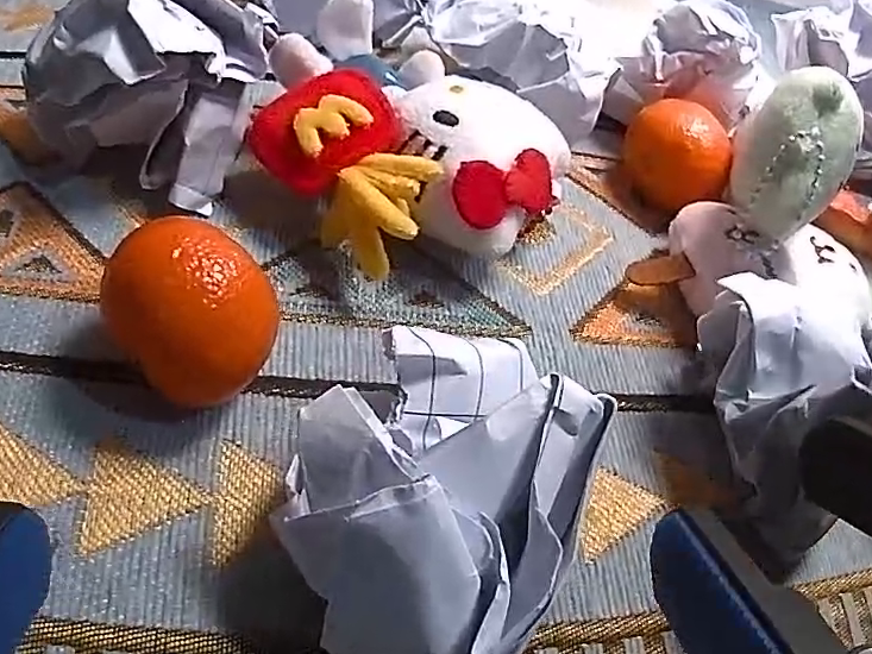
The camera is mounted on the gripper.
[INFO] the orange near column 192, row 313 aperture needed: 3.7 centimetres
